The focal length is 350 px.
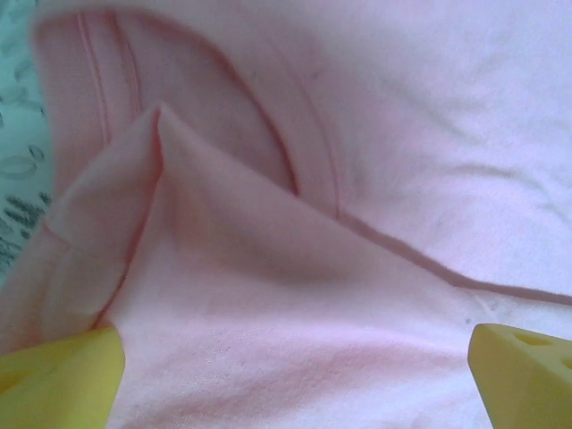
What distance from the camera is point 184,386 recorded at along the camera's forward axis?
4.46 inches

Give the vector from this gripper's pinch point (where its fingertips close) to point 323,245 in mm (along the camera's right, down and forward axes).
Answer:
(10, -24, 28)

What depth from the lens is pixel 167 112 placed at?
103 mm

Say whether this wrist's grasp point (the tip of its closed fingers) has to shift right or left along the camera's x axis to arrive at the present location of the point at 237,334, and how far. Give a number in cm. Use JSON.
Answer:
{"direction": "left", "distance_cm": 1.9}

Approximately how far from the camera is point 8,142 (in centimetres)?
9.0

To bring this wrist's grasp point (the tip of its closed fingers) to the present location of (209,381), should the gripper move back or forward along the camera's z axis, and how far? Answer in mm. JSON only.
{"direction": "forward", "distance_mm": 23}

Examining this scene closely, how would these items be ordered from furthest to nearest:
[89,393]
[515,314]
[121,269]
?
[515,314] > [121,269] > [89,393]

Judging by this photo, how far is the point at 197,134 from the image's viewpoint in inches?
4.25

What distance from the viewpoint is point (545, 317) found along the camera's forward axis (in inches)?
7.69

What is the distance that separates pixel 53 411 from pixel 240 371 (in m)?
0.061

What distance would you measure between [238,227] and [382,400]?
103 mm

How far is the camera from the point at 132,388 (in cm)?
10.7

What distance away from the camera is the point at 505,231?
17.2 centimetres

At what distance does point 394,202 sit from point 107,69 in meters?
0.111

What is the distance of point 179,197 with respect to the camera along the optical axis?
0.106m

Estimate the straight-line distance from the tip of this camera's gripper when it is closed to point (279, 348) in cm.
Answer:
3.4

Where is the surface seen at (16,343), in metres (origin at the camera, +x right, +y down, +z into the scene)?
(-0.076, 0.036, 0.097)

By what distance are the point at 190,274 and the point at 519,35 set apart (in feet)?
0.580

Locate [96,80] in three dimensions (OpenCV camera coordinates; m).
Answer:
(-0.054, -0.037, 0.096)

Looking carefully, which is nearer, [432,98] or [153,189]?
[153,189]

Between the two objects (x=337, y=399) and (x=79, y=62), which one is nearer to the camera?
(x=79, y=62)

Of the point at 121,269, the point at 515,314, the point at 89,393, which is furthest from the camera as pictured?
the point at 515,314

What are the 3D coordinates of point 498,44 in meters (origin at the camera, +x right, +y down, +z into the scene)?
(0.093, -0.076, 0.153)

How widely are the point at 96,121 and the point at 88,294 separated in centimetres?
5.0

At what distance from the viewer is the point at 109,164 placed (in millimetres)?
100

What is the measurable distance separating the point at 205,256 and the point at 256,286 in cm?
2.0

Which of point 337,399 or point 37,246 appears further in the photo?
point 337,399
